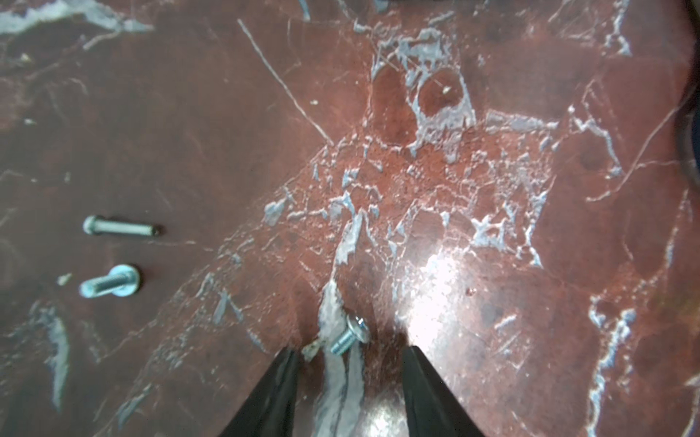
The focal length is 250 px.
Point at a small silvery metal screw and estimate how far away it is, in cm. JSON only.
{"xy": [356, 333], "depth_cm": 10.0}
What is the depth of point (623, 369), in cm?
10.3
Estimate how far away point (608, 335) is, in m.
0.103
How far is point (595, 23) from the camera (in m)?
0.104
